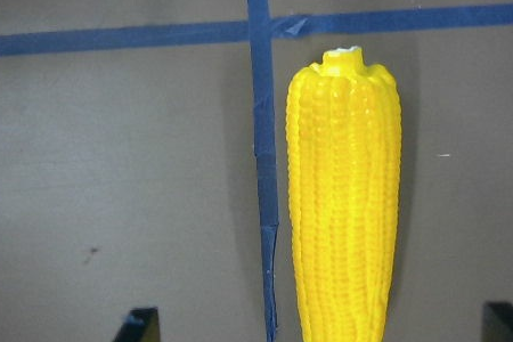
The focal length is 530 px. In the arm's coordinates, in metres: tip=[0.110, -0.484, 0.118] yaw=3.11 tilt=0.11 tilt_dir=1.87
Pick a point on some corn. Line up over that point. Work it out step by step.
Corn: pixel (342, 104)
Where the gripper would land: (300, 219)
Offset right in the picture ≈ 0.017 m
Offset up in the picture ≈ 0.054 m
Picture right, in the arm's axes = (cos(yaw), sin(yaw)) = (cos(3.11), sin(3.11)) = (-1.000, 0.032)
Picture up, in the arm's axes = (-sin(yaw), cos(yaw)) = (-0.032, -1.000)
Move = offset right · picture right + offset up · picture up = 0.017 · (-1.000, 0.032) + 0.054 · (-0.032, -1.000) = (-0.019, -0.053) m
Target = tip + move = (0.110, -0.484) + (-0.019, -0.053) = (0.091, -0.537) m
Distance to move = √((-0.019)² + (-0.053)²) = 0.056 m
Lined up before moving (within 0.02 m)? 0.056 ≥ 0.02, so no
